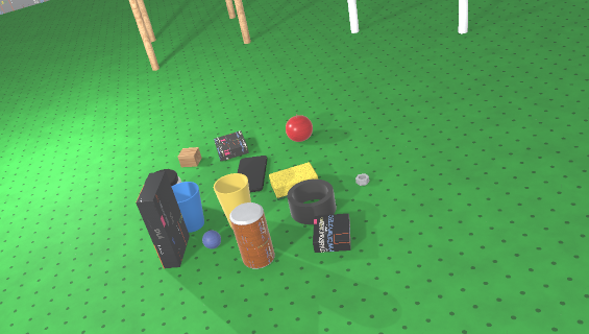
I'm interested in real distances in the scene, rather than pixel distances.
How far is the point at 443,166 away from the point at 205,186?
563mm

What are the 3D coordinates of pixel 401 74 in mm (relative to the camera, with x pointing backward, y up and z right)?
(-1655, 273, 317)

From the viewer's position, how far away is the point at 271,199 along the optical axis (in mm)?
1236

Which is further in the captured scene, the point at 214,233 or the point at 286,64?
the point at 286,64

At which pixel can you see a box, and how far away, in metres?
[332, 233], 1.060 metres

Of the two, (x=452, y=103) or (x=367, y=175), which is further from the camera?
(x=452, y=103)

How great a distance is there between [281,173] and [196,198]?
219 millimetres

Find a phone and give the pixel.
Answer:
(253, 171)

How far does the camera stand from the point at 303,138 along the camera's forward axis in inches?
55.29

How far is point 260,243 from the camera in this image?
1.014 m

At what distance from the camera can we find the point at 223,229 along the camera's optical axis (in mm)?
1174

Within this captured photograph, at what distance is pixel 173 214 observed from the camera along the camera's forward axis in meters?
1.090

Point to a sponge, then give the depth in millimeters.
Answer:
(290, 179), 1231 millimeters

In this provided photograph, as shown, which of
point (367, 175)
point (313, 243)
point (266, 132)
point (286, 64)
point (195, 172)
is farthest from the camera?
point (286, 64)

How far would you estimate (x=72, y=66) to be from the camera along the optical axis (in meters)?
2.354

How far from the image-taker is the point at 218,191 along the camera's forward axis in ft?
3.726

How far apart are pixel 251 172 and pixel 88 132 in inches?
28.38

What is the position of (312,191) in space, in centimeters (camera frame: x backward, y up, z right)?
(-119.7, -5.5, 3.9)

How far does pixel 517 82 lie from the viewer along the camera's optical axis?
148.6cm

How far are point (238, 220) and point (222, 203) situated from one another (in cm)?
13.5
